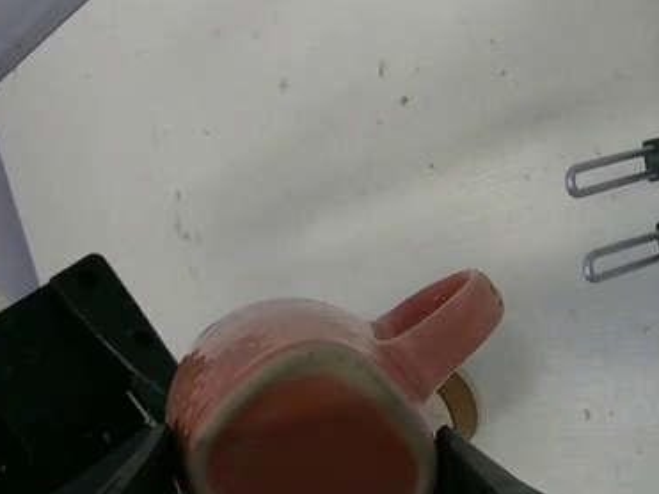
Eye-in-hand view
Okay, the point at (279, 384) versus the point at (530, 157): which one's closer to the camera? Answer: point at (279, 384)
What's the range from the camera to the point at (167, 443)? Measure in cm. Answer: 13.0
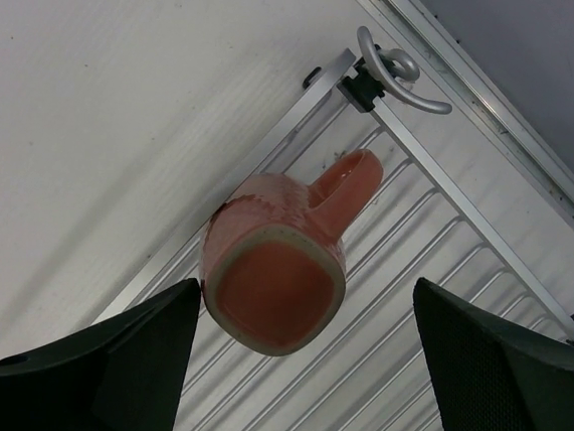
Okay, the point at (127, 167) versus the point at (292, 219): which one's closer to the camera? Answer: point at (292, 219)
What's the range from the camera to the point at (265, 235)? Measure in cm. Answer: 12.9
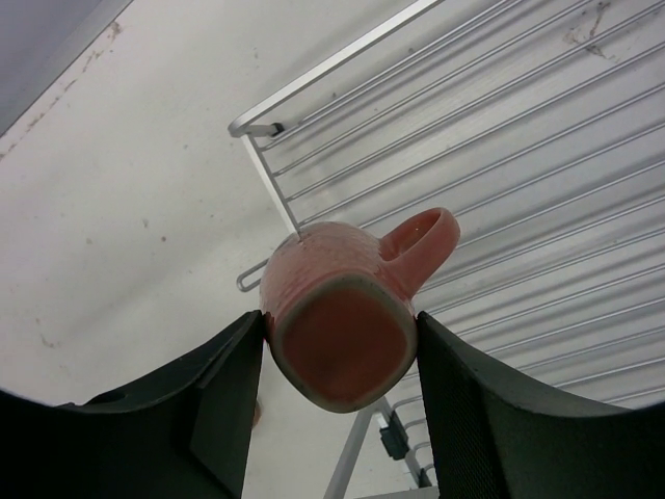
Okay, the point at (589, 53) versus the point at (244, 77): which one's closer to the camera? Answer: point at (589, 53)
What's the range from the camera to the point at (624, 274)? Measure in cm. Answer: 33.9
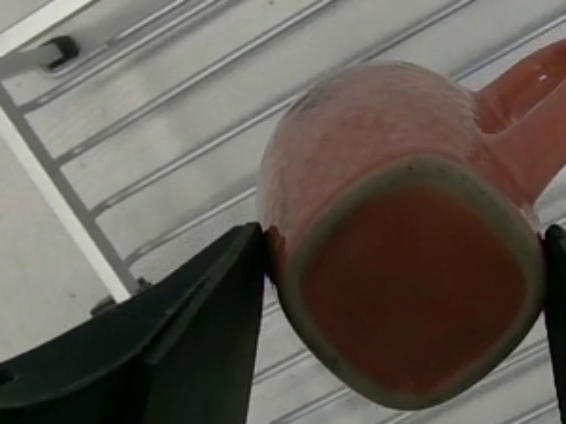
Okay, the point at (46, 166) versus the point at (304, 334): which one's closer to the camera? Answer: point at (304, 334)
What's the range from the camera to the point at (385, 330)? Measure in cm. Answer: 13.2
